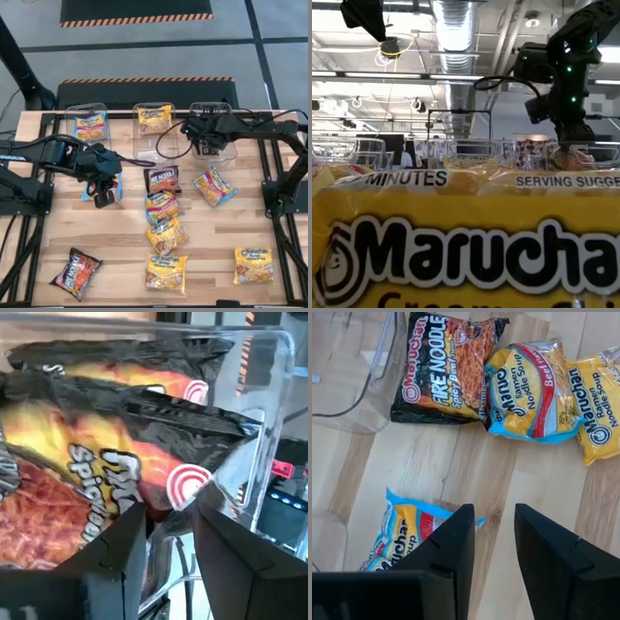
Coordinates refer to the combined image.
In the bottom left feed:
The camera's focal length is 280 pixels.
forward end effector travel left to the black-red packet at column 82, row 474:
0.5 centimetres.
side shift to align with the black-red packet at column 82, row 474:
Left 3.5 centimetres.
